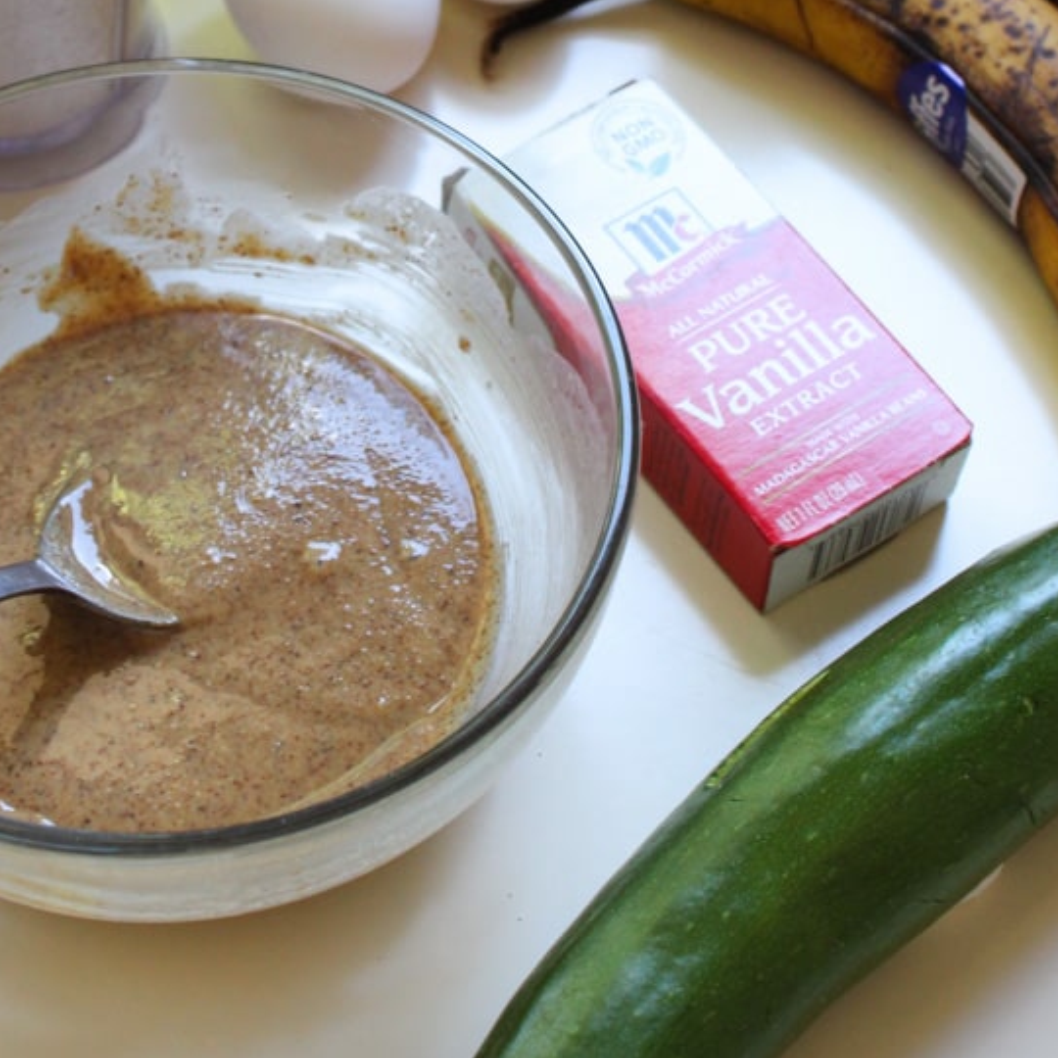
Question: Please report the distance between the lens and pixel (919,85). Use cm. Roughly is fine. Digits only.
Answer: 77

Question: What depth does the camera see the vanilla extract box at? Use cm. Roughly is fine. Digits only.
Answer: 72

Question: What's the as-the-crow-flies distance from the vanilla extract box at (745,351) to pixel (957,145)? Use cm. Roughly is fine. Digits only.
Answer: 8

